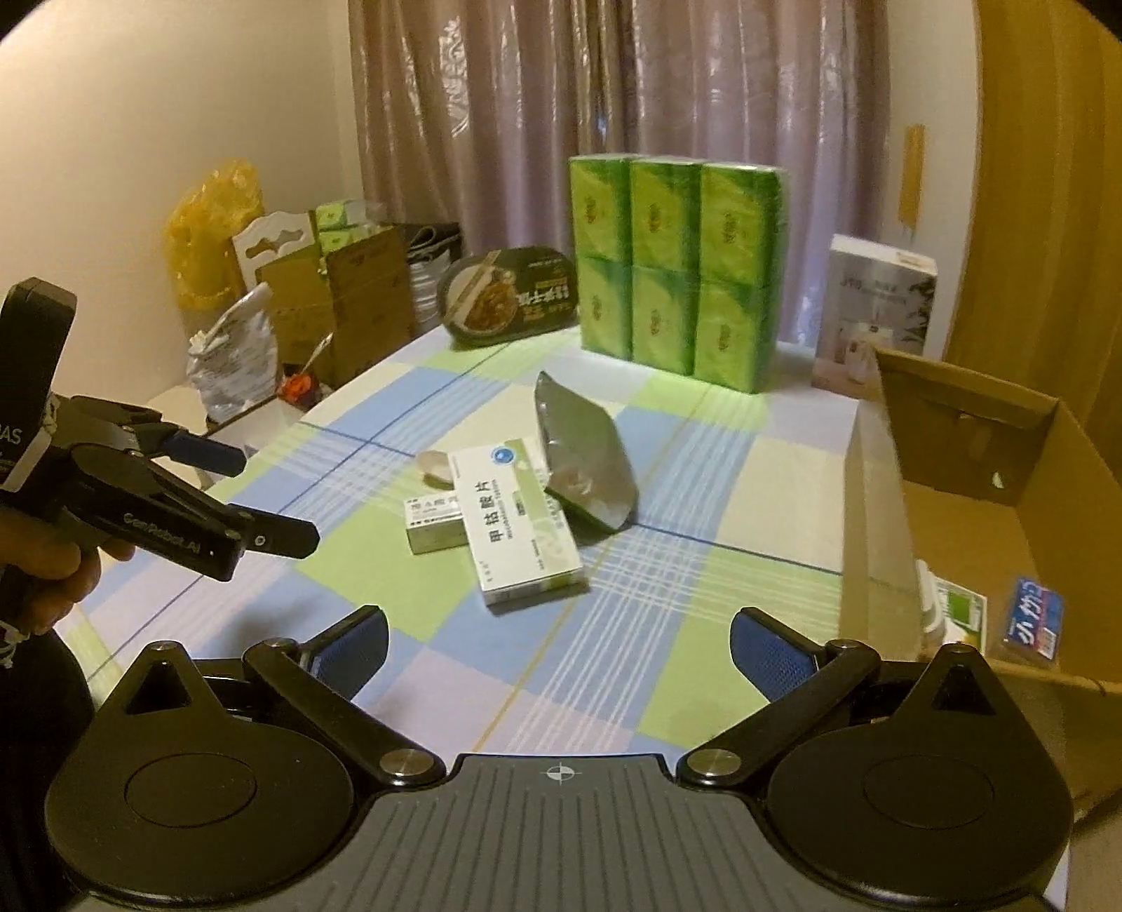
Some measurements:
For the green-and-white box at 664,185 versus the white carton at 519,539, closer to the camera is the white carton.
The real width of the white carton at 519,539 is roughly 0.069m.
In this image, the depth of the cardboard box at 972,473 is roughly 0.393m.
